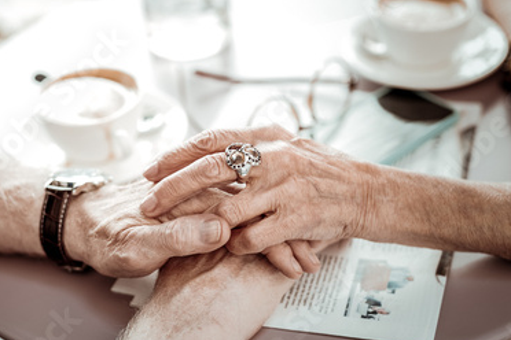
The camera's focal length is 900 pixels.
* **the white coffee cup at (92, 114) z distance from camera:** 29.9 in.
* **the eyeglasses camera distance:** 33.5 in.
* **the wristwatch depth (from camera):** 28.1 in.
* **camera range to the white saucer at (139, 152):** 30.9 in.
* **the spot at pixel (72, 55) observed depth:** 36.8 in.
* **the spot at pixel (335, 255) distance to camera:** 27.9 in.
